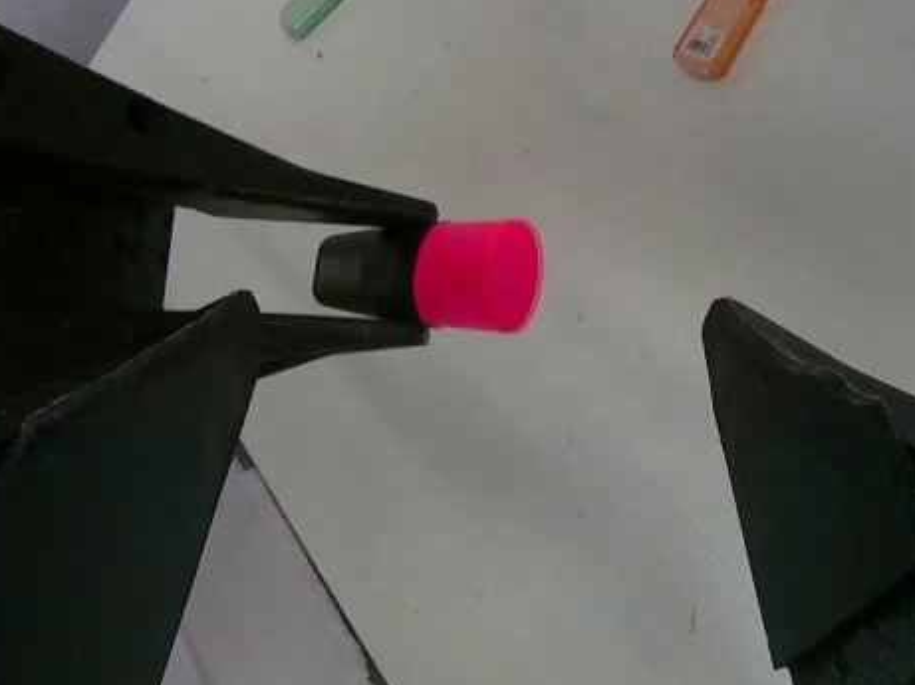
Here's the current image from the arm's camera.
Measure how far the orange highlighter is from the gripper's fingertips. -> 0.253 meters
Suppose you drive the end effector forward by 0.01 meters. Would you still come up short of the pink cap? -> yes
